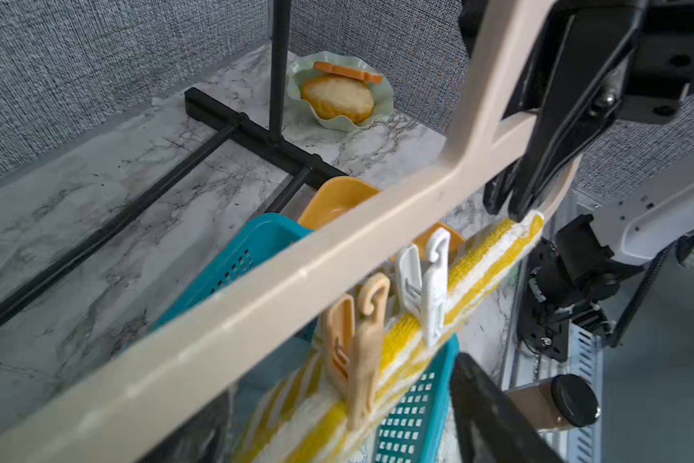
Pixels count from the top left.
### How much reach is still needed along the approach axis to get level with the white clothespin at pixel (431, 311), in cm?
2.1 centimetres

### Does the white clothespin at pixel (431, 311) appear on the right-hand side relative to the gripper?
Yes

